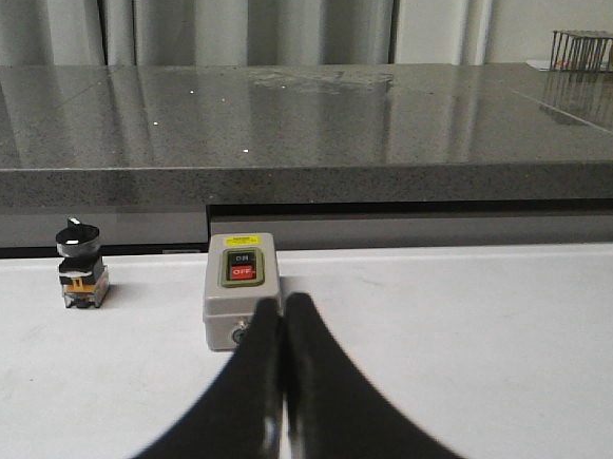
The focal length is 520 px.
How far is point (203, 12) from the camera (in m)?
1.094
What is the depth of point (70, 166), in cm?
50.1
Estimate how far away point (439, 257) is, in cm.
53.4
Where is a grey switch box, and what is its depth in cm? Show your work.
Location: (242, 273)
Edge pixels: (205, 291), (279, 291)
Apparent span = 279 - 205 = 74 px
Actual span ≈ 5.5 cm
Distance from the camera = focal length · actual span / apparent span = 520 · 5.5 / 74 = 38.6 cm
